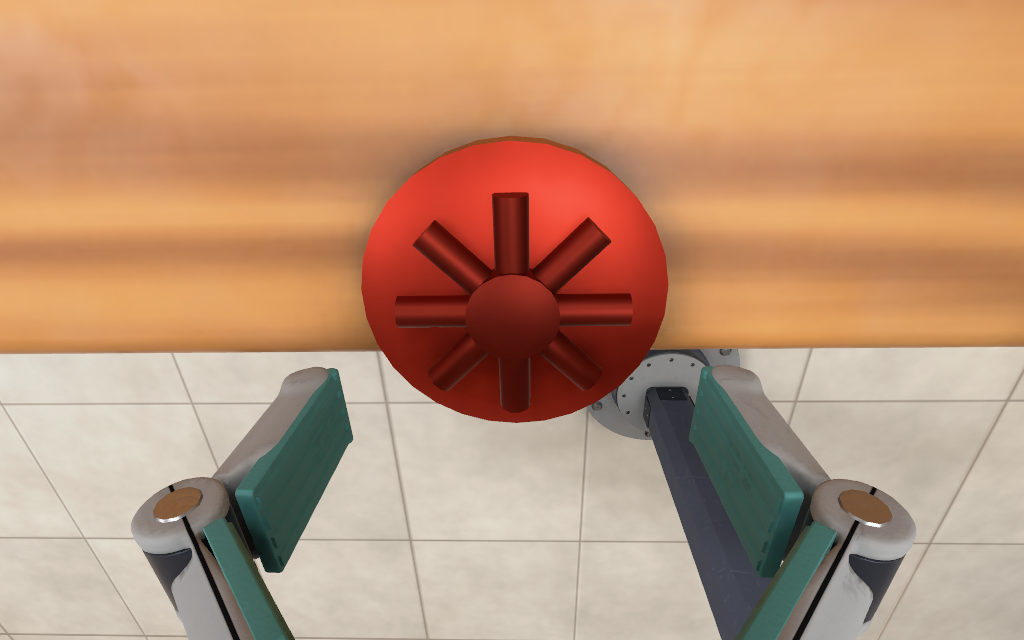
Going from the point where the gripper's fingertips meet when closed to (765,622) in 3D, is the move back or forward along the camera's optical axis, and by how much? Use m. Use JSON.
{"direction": "back", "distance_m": 0.067}

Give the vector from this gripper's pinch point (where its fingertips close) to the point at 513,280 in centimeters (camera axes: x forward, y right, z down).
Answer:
(0.1, -0.1, -3.4)

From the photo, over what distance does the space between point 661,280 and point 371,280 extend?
0.09 metres

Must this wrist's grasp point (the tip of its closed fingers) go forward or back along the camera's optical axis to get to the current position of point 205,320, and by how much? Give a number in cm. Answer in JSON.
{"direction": "forward", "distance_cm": 3.7}

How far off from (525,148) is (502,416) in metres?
0.09

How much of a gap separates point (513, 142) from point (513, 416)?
0.301 ft

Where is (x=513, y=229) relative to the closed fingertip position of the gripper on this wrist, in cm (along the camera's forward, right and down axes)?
(-0.4, -0.1, -4.7)

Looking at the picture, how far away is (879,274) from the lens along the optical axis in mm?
157

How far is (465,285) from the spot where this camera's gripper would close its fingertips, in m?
0.04

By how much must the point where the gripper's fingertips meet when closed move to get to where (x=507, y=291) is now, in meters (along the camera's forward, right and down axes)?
(0.001, -0.003, -0.031)

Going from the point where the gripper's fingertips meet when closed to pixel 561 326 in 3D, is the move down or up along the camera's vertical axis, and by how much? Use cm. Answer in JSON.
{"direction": "up", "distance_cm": 2.1}

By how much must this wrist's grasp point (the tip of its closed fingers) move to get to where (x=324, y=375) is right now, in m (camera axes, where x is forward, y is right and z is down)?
(-0.009, -0.051, -0.008)

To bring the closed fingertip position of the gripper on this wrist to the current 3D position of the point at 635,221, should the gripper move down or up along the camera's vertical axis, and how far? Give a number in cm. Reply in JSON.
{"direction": "up", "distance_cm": 5.1}

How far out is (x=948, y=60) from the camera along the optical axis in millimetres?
129

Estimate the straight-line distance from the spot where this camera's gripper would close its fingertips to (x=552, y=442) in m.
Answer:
1.16

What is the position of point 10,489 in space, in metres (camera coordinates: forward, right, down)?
(1.377, -1.434, 0.485)

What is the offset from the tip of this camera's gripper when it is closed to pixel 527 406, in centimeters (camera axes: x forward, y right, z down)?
(2.5, 0.3, 0.6)

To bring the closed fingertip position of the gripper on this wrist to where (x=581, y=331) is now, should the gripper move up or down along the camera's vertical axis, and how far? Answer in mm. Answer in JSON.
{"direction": "up", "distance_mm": 19}

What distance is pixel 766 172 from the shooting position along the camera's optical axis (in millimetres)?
144

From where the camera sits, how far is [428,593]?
1.54m
